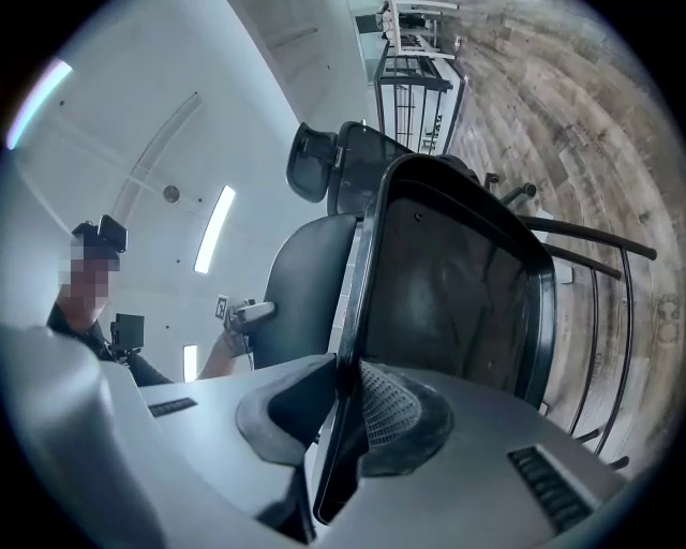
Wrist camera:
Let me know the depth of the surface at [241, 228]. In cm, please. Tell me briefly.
Looks like 295.7 cm.

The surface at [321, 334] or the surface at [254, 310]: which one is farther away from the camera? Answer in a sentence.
The surface at [254, 310] is deeper.

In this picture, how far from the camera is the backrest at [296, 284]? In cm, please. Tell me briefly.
Close to 30.4 cm.

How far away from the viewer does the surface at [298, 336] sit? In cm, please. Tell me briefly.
Roughly 28.4 cm.

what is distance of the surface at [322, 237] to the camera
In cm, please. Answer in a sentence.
The depth is 29.3 cm.

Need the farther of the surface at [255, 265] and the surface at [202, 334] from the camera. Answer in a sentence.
The surface at [255, 265] lies farther out.

